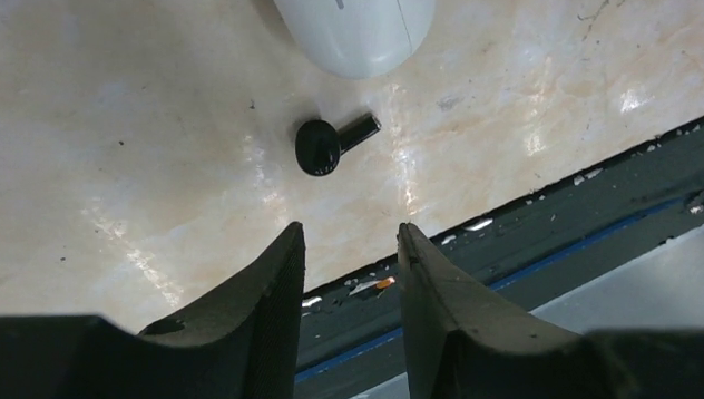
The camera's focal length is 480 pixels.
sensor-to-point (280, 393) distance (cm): 9.5
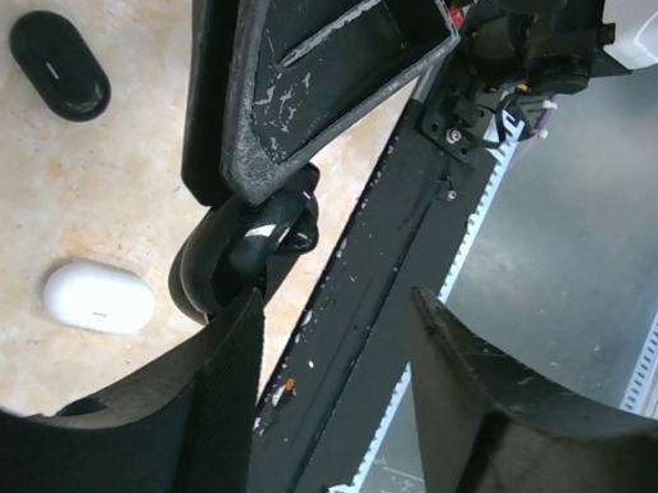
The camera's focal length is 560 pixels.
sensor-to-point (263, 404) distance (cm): 44.5
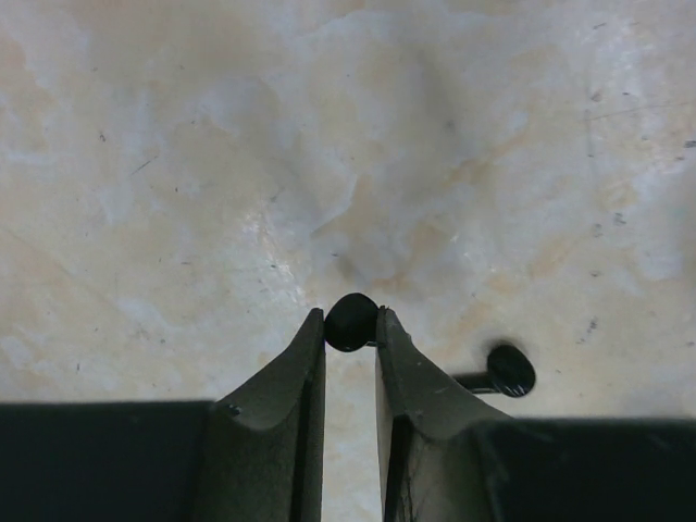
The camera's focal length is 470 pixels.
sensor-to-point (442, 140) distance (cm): 14.6
